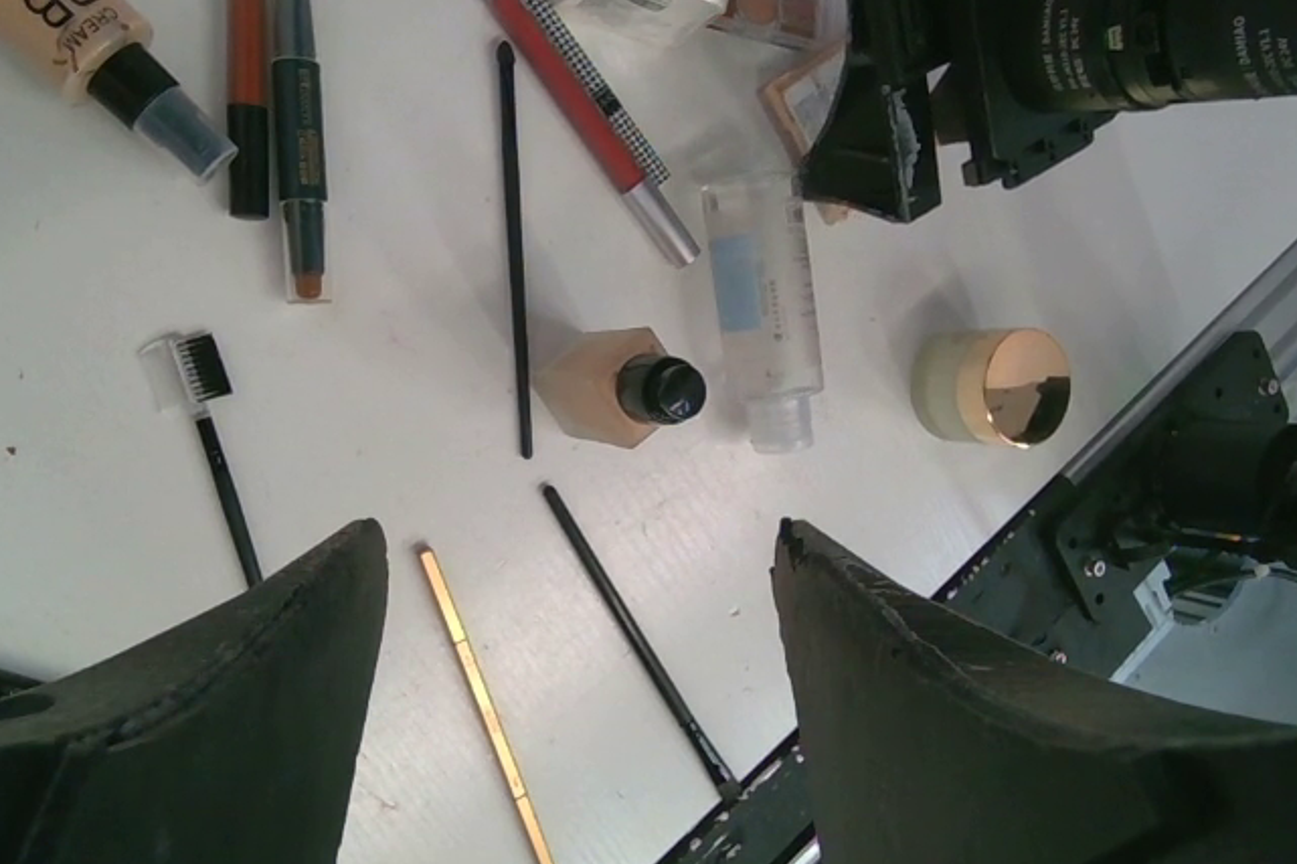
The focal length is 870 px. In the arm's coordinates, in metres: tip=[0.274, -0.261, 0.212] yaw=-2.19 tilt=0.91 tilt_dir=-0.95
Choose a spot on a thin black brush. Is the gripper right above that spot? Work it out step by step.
Thin black brush: pixel (514, 247)
Where the gripper would land: (384, 460)
Error right in the image: about 0.052 m
Error up in the image: about 0.084 m
Image right, in the arm's axes = (cos(yaw), sin(yaw)) = (cos(-2.19), sin(-2.19)) = (-0.580, -0.814)
Image up, in the arm's axes = (-sin(yaw), cos(yaw)) = (0.814, -0.580)
Move = error right * image right + error up * image up = 0.052 * (-0.580, -0.814) + 0.084 * (0.814, -0.580) = (0.038, -0.091) m
Target = tip + move = (0.274, -0.261) + (0.038, -0.091) = (0.312, -0.352) m
Distance to move = sqrt(0.038^2 + (-0.091)^2) = 0.099 m
Lined up (within 0.02 m)? 0.099 >= 0.02, so no
